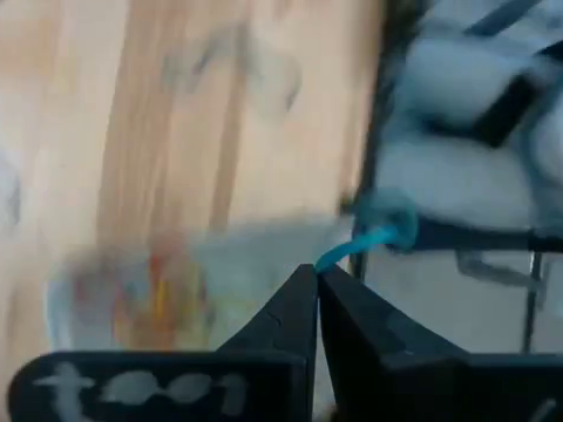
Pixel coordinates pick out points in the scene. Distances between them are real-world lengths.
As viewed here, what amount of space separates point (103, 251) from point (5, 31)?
0.17 metres

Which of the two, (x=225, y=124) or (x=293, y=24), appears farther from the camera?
(x=293, y=24)

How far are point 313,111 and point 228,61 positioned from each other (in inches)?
3.64

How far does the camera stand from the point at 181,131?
1.056ft

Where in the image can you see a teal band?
(372, 236)

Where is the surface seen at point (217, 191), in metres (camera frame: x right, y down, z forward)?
(-0.056, -0.017, 0.333)

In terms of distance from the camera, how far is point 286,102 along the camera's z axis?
1.181 feet

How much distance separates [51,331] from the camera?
0.28m

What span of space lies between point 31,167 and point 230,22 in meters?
0.20

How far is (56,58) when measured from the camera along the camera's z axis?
0.29 m

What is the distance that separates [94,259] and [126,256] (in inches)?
0.90

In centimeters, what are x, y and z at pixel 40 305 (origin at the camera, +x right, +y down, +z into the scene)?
(-17.9, 7.0, 28.1)

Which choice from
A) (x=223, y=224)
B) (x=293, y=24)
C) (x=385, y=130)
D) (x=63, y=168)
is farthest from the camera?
(x=385, y=130)

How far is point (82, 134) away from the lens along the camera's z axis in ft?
0.96

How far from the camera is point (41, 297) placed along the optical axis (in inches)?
11.07

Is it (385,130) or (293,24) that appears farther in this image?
(385,130)

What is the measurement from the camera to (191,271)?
321 mm

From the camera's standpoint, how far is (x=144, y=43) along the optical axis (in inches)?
12.26
